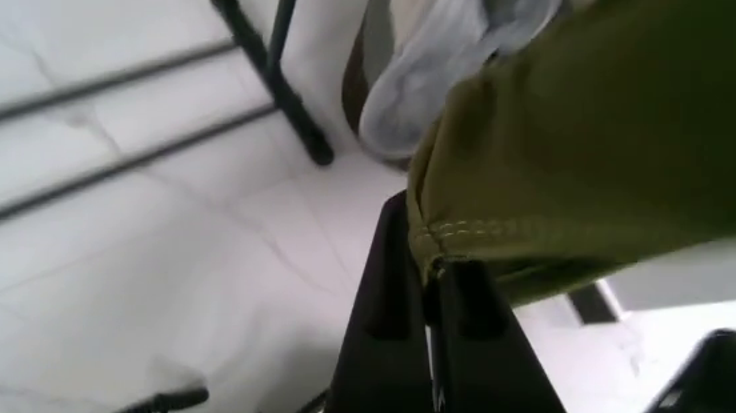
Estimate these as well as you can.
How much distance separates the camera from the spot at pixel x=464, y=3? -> 15.6 in.
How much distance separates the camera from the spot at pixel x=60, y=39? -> 28.5 in.
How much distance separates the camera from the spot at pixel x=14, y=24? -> 27.8 in.
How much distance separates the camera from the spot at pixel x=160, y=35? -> 31.0 in.
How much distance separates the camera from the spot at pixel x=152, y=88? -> 29.5 in.
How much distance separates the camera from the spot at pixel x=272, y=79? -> 31.3 in.
